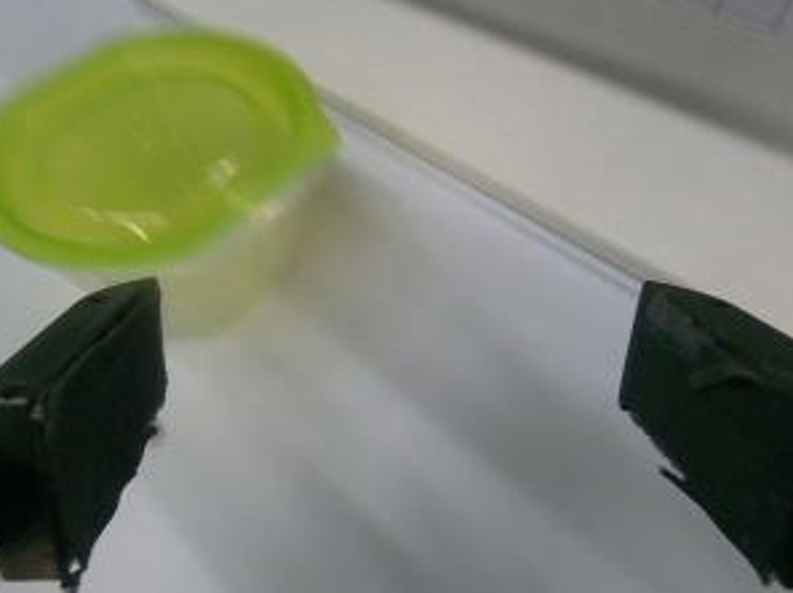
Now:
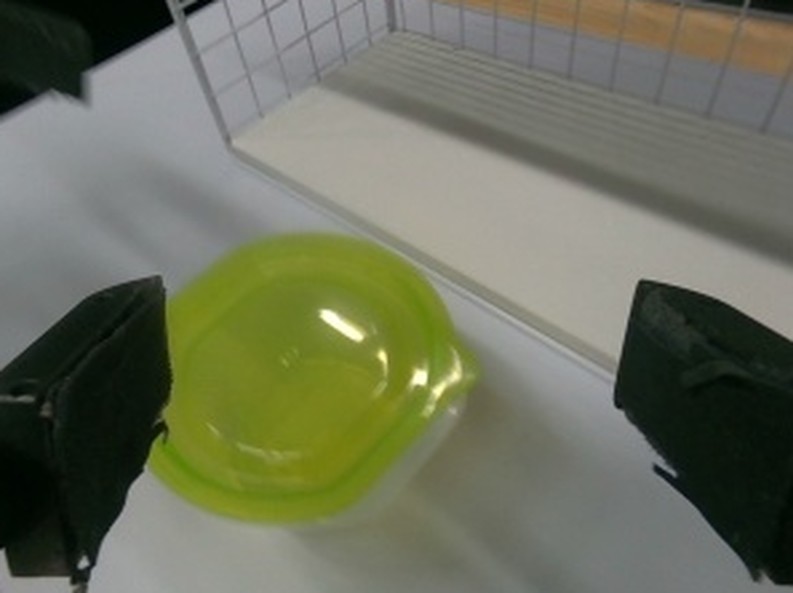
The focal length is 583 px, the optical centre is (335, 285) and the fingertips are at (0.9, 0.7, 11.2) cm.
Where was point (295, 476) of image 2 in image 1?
[136, 236]
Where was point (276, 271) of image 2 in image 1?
[146, 66]
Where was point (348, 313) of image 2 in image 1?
[216, 108]
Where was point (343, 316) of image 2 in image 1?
[210, 111]
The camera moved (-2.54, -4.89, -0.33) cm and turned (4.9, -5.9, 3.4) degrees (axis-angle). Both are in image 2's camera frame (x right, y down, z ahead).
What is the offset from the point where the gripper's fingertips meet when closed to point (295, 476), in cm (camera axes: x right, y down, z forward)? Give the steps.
In image 1: (136, 236)
Lens distortion: small
Without the rotation = (136, 236) rotated by (-4.9, 5.9, -3.4) degrees = (200, 296)
Disparity in y = 296 - 476 = -180 px
Pixels from centre = 296 - 285 = 11 px
Depth = (focal length × move down - pixels from centre × move ahead) / disparity = (583 × (-4.89) - 11 × (-0.33)) / (-180) = (-2850.87 - (-3.63)) / (-180) = -2847.24 / (-180) = 15.8 cm
Right of the camera = (x - centre x) × depth / focal length = (295 - 335) × 15.8 / 583 = -1.1 cm
Down from the camera = (y - centre y) × depth / focal length = (476 - 285) × 15.8 / 583 = 5.2 cm
From the fingertips = (right, down, depth) - fingertips = (-1.1, 5.2, 15.8) - (0.9, 0.7, 11.2) = (-2.0, 4.5, 4.6) cm
Would the fingertips close on that exact spot? no
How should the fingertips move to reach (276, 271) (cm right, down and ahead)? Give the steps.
In image 1: (146, 66)
Lens distortion: small
Without the rotation = (146, 66) rotated by (-4.9, 5.9, -3.4) degrees = (204, 136)
Disparity in y = 136 - 271 = -135 px
Pixels from centre = 136 - 285 = -149 px
Depth = (focal length × move down - pixels from centre × move ahead) / disparity = (583 × (-4.89) - (-149) × (-0.33)) / (-135) = (-2850.87 - 49.17) / (-135) = -2900.04 / (-135) = 21.5 cm
Right of the camera = (x - centre x) × depth / focal length = (276 - 335) × 21.5 / 583 = -2.2 cm
Down from the camera = (y - centre y) × depth / focal length = (271 - 285) × 21.5 / 583 = -0.5 cm
From the fingertips = (right, down, depth) - fingertips = (-2.2, -0.5, 21.5) - (0.9, 0.7, 11.2) = (-3.1, -1.2, 10.3) cm
Would the fingertips close on that exact spot? no
